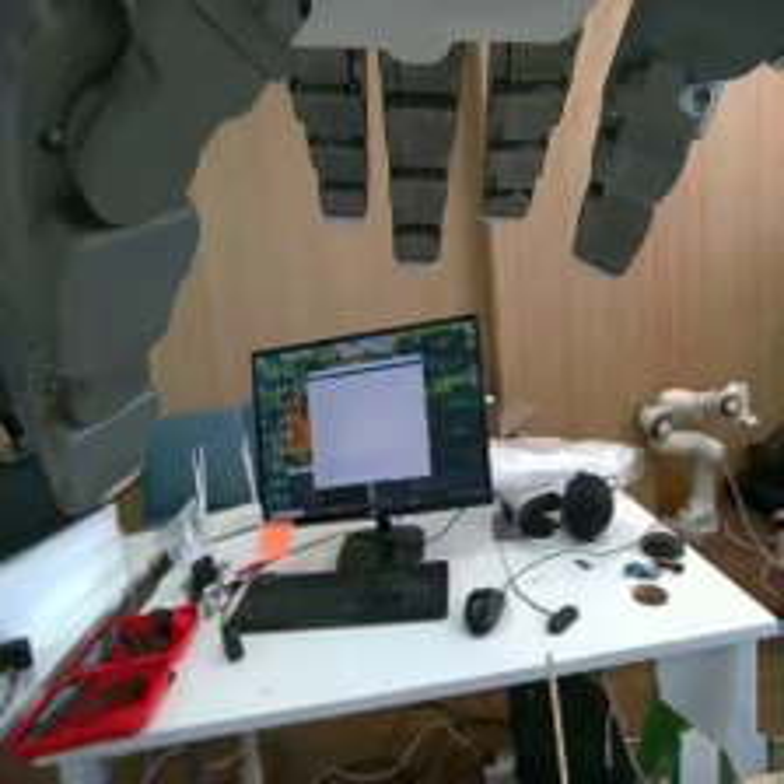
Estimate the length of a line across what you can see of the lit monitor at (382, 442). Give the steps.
True size ≈ 52.3 cm
Edge pixels: (261, 450), (485, 437)
Size in the image = √((485 − 261)² + (450 − 437)²) = 224 px
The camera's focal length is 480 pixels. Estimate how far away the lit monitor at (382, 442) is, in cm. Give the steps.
Distance from the camera = focal length × true size / size in the image = 480 × 52.3 / 224 = 112.1 cm
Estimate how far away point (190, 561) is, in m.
1.160
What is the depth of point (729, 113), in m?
2.615
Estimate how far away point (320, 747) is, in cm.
172.2
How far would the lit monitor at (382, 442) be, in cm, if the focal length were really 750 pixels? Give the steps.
Distance from the camera = focal length × true size / size in the image = 750 × 52.3 / 224 = 175.1 cm
